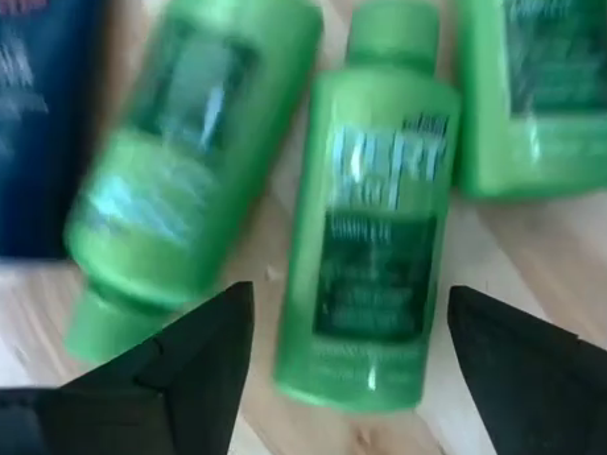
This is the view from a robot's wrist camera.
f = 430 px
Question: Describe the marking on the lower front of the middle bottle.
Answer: It has a darker, roughly rectangular panel with blurry, paler lines of print on it.

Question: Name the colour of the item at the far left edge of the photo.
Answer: It is dark navy blue.

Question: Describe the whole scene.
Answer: Several small green bottles with printed fronts lie on a pale surface with light brown, wood-like areas, next to a dark item on the left. Two black gripper fingers reach in from the bottom, on either side of the middle bottle's lower end. The image is quite blurry.

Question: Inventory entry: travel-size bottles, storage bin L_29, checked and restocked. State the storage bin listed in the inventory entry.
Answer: Bin L_29

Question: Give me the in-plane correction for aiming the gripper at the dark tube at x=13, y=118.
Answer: 8.0 cm left / 4.5 cm up.

